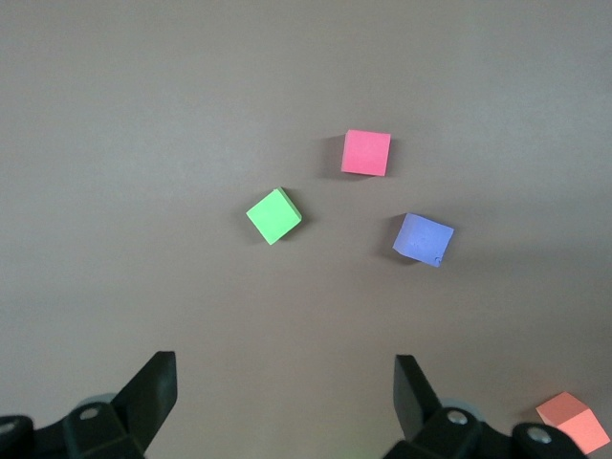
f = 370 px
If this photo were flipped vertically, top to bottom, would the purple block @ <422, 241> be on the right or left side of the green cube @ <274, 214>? Right.
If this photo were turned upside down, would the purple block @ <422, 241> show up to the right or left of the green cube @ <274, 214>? Left.
